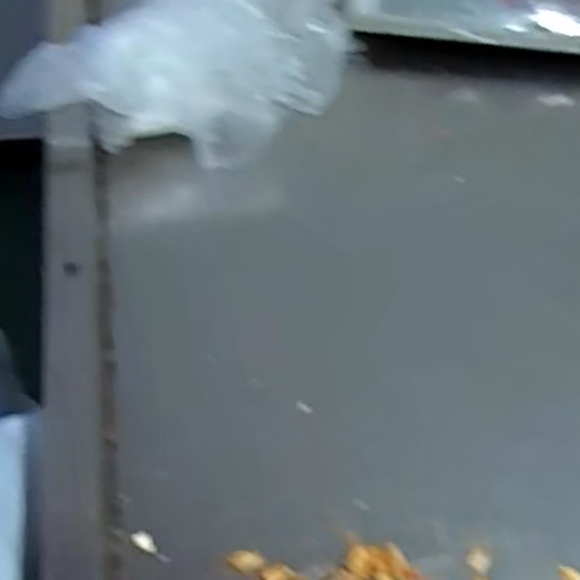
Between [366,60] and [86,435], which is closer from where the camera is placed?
[86,435]

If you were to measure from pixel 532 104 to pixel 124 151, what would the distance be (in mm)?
275

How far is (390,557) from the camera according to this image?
1.312ft

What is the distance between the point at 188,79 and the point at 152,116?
3.1 cm

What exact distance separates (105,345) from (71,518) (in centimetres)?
8.7

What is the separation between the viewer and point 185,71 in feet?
1.489

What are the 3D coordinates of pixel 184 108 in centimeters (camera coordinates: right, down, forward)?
(-5.9, -10.2, 47.3)

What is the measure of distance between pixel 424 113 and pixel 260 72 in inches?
5.54

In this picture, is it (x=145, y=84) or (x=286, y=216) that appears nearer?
(x=145, y=84)

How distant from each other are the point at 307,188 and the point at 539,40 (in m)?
0.181

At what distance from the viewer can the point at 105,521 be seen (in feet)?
1.320

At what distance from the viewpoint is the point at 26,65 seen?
0.429 metres

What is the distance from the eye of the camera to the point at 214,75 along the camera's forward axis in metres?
0.462

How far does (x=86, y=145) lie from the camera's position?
46.7cm

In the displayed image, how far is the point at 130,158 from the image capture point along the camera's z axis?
48.5 cm

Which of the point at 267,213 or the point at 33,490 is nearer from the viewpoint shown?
the point at 33,490

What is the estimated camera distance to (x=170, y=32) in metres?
0.447

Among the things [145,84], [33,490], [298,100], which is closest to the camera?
[33,490]

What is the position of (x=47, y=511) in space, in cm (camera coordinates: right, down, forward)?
(-11.2, 10.3, 40.3)

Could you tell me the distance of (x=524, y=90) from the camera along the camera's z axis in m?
0.561

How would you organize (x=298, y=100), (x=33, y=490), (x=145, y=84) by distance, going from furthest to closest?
(x=298, y=100) → (x=145, y=84) → (x=33, y=490)

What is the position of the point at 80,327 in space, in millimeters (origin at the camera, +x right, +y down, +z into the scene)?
(-100, 18, 411)

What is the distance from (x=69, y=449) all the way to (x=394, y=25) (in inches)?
12.74
